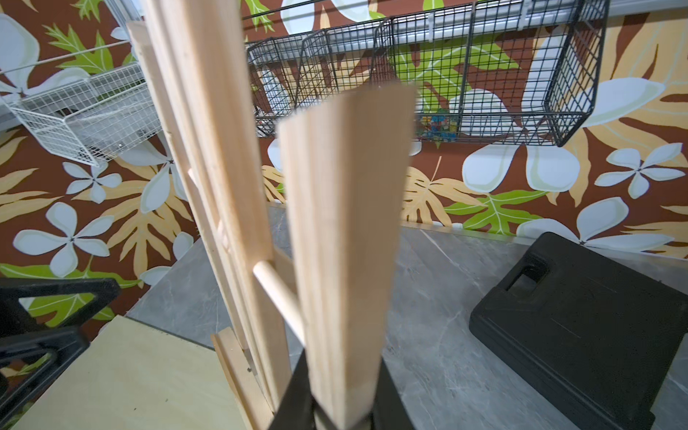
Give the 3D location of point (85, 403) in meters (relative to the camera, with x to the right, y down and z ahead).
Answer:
(-0.477, 0.324, 0.448)

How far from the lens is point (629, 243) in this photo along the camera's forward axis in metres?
0.47

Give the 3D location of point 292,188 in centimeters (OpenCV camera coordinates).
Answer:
(-0.9, -0.4, 4.0)

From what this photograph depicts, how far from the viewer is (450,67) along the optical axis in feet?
1.31

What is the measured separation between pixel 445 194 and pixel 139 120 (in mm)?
648

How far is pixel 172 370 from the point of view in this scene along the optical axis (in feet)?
1.51

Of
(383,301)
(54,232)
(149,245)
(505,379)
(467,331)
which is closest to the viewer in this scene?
(383,301)

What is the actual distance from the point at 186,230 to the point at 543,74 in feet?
3.00

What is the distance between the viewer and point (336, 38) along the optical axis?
41.0cm

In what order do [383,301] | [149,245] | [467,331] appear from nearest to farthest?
[383,301]
[467,331]
[149,245]

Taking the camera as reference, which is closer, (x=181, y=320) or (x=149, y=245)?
(x=181, y=320)

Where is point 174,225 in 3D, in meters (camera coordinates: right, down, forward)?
(-0.505, 0.030, 0.726)

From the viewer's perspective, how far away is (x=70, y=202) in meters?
0.52

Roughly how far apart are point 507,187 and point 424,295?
0.865 feet

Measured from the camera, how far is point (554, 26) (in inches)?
12.79

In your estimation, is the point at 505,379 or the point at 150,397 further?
the point at 150,397

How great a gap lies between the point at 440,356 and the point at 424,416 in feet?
0.28

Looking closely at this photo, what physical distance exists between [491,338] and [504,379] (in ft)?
0.18

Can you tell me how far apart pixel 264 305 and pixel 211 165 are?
0.194ft

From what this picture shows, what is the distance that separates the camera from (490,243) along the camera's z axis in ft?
1.76

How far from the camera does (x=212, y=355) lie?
0.47 meters

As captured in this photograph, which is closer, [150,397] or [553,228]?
[150,397]

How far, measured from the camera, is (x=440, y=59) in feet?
1.30
